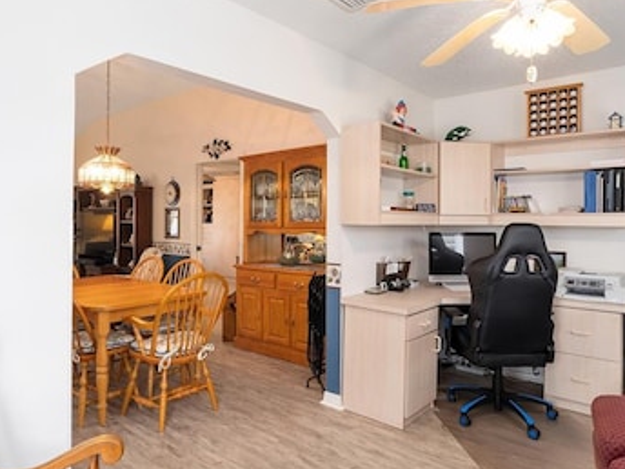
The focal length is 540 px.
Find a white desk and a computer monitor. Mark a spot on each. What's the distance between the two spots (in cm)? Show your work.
White desk: at (415, 346), depth ≈ 293.5 cm
Computer monitor: at (456, 255), depth ≈ 368.5 cm
Gap across the image ≈ 62.5 cm
Depth gap = 368.5 - 293.5 = 75.0 cm
Distance = sqrt(gap across the image^2 + depth gap^2) = sqrt(62.5^2 + 75.0^2) = 97.6 cm
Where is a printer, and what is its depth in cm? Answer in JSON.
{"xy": [593, 286], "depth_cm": 313.7}
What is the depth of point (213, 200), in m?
5.027
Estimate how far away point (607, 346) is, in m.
2.968
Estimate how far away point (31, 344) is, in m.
1.858
